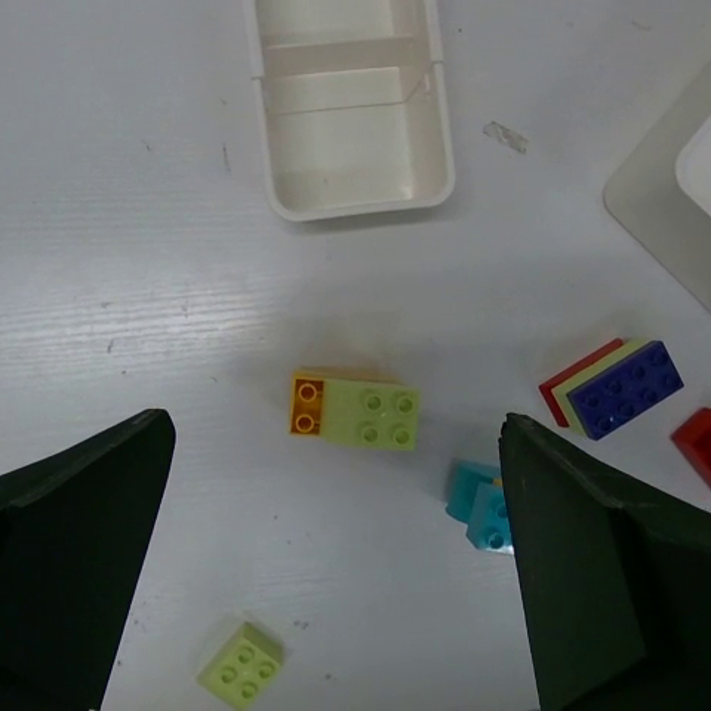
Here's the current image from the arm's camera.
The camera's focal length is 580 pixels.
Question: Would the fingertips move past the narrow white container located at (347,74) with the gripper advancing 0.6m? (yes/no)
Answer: yes

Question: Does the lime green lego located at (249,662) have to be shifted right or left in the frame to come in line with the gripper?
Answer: right

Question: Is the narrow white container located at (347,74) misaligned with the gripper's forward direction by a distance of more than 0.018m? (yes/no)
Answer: yes

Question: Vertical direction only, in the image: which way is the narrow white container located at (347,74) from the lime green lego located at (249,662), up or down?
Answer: up

